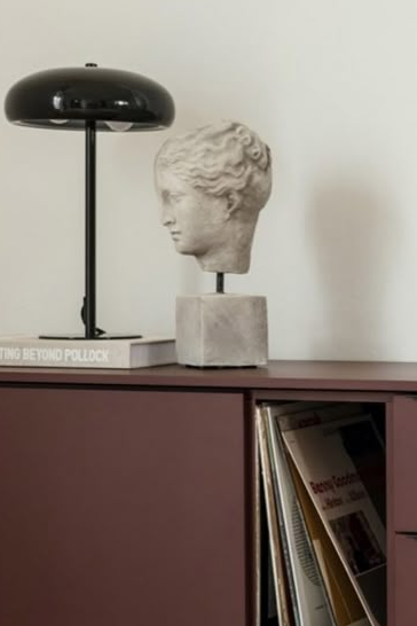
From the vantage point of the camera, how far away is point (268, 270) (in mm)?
2938

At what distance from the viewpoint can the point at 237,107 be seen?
9.72 feet

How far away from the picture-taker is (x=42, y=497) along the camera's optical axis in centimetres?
253

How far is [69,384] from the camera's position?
8.23 feet

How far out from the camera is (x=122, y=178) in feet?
10.1

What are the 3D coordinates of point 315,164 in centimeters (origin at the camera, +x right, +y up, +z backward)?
(20, 28, -290)

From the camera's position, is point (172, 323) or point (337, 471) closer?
point (337, 471)

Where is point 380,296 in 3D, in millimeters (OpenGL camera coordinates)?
(316, 30, -2851)

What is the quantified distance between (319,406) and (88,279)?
18.1 inches

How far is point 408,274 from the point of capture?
283 centimetres

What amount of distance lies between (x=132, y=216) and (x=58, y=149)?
209 mm

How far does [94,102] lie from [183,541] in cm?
73

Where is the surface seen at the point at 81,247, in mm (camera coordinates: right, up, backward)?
(-251, 130, -3095)

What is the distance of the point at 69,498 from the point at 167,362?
0.31 m

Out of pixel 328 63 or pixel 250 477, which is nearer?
pixel 250 477

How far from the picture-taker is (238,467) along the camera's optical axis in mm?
2403

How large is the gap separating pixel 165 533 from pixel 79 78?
2.50 feet

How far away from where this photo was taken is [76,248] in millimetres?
3105

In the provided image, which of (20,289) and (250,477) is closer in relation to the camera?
(250,477)

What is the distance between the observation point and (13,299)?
317cm

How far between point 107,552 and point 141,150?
2.96ft
